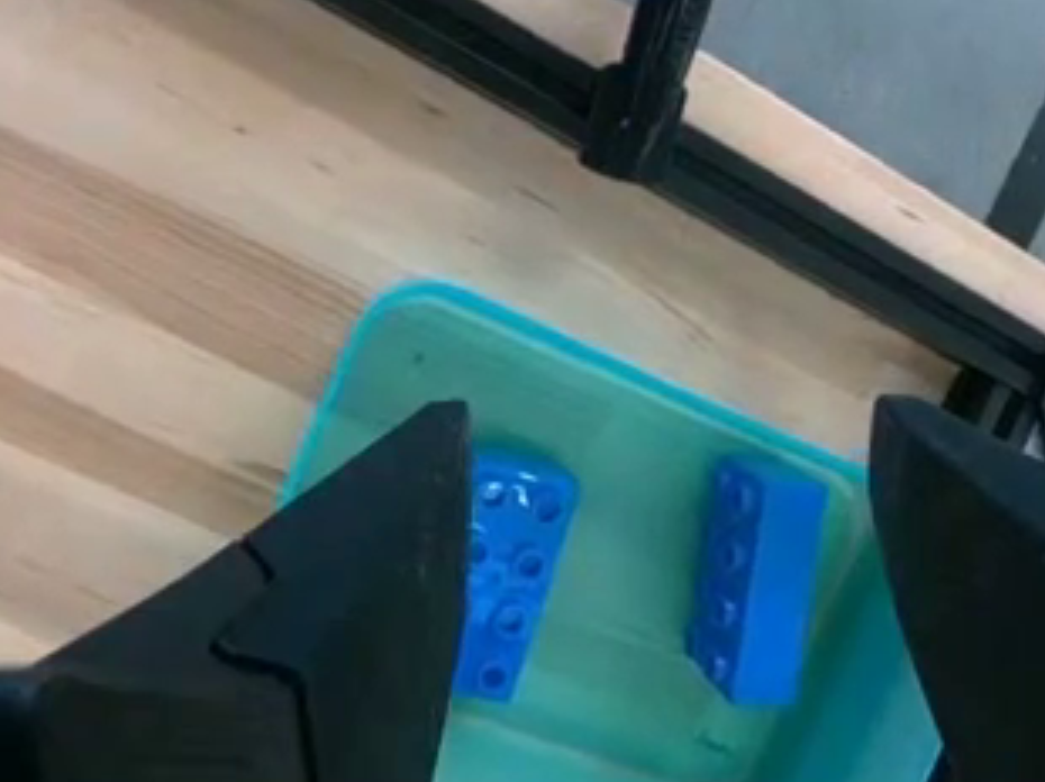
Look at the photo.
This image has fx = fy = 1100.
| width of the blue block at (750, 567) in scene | 3.4 centimeters |
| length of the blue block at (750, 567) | 6.9 centimeters |
